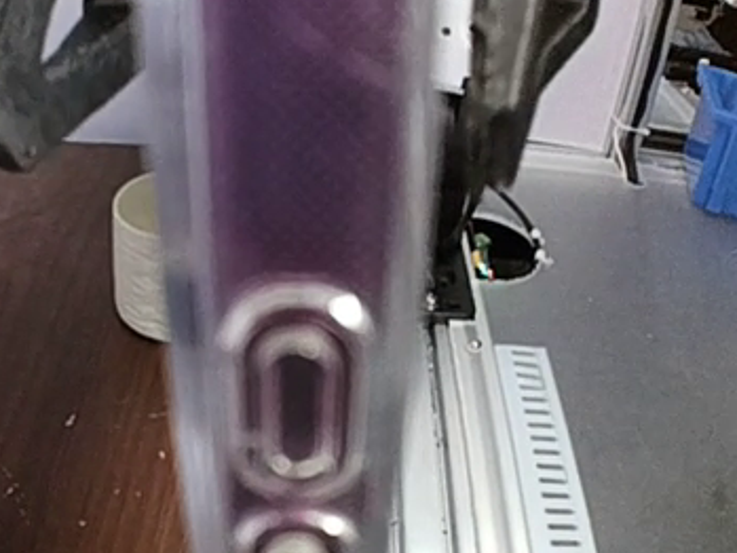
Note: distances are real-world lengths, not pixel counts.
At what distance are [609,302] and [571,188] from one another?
18.5cm

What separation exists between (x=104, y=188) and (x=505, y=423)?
41.2 centimetres

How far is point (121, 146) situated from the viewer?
68.5 cm

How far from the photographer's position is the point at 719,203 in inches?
27.13

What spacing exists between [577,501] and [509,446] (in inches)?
2.18

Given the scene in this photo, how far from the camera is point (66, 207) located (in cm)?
58.4

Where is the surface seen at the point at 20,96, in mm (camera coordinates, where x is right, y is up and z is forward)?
(-49, 26, 89)

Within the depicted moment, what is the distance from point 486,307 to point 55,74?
0.458 metres

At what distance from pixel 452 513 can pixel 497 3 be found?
0.346 metres

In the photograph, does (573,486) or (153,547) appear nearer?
(153,547)

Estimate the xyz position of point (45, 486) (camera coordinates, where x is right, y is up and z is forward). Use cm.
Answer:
(-18.1, -12.0, 36.2)

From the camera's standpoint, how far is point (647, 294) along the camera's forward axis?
0.570 meters

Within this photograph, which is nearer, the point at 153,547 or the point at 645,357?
the point at 153,547

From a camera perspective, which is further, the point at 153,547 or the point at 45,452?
the point at 45,452

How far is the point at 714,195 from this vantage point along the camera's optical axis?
0.685m

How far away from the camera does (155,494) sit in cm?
37.1

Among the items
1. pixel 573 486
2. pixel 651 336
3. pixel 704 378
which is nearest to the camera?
pixel 573 486

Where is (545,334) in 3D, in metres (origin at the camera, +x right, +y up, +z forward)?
(0.132, -0.043, 0.517)

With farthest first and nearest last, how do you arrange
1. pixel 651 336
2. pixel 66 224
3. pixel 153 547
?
pixel 66 224, pixel 651 336, pixel 153 547

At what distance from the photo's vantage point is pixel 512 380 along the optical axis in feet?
1.553

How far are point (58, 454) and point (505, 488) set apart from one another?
0.866 ft

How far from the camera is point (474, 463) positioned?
0.413 meters

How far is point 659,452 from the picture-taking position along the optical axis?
1.419 feet
